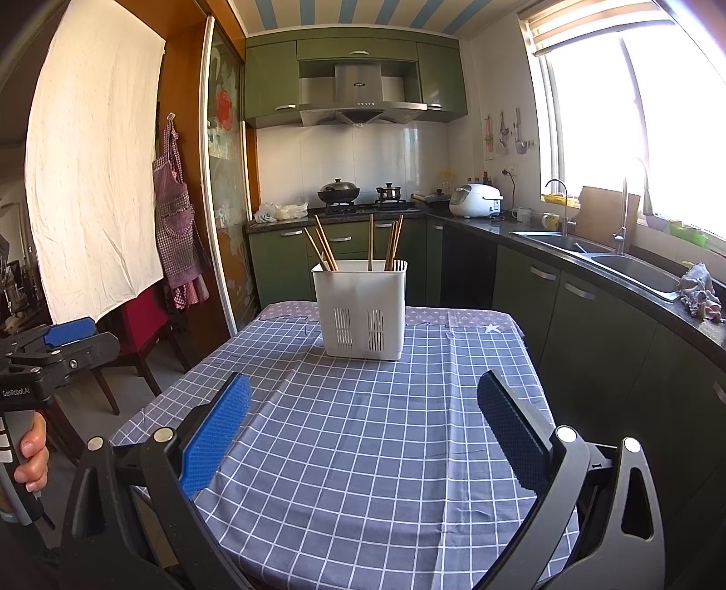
- Work out how far pixel (357, 269) is from the camera's viewpoint. Give it in centimeters. Number only.
= 47
- Work out how far pixel (278, 183) is from the camera's viewpoint. Give it in centimeters. Number only.
= 216
- Work out how far pixel (229, 121) is from the camera's viewpoint. Give it in centimeters. Number only.
= 141
